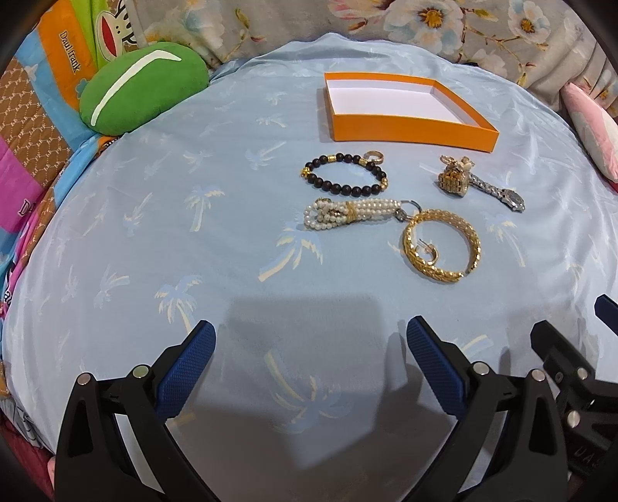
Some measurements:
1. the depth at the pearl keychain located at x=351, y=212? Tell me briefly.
Approximately 6.3 inches.
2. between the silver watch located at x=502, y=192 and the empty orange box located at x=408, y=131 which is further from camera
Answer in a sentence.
The more distant is the empty orange box.
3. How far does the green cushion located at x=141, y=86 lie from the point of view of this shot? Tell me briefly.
13.6 inches.
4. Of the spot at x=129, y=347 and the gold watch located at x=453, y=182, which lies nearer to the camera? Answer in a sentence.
The closer one is the spot at x=129, y=347.
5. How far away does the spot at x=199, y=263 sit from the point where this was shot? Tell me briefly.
Estimated at 6.2 inches.
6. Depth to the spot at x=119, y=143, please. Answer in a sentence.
Its depth is about 13.4 inches.
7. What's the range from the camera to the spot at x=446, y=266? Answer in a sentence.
It's about 5.5 inches away.
